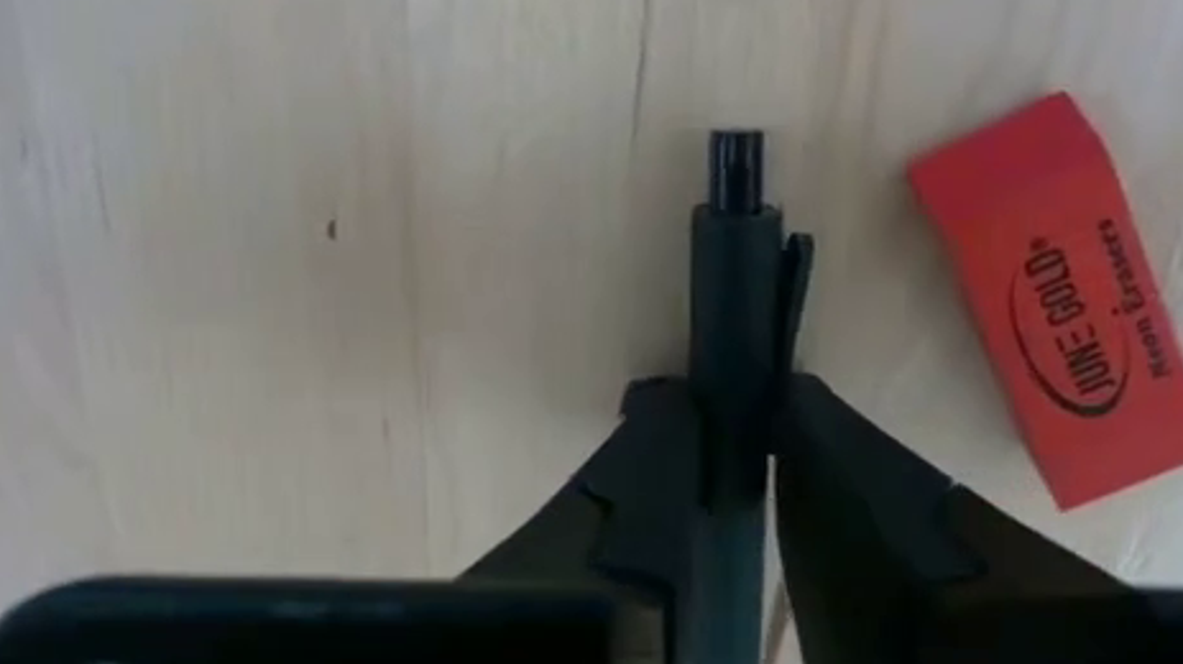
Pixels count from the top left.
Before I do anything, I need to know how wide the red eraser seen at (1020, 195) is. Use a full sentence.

The physical width of the red eraser seen at (1020, 195) comes out to 18 millimetres.

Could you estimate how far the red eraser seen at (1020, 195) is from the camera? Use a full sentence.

From the lens, the red eraser seen at (1020, 195) is about 84 millimetres away.

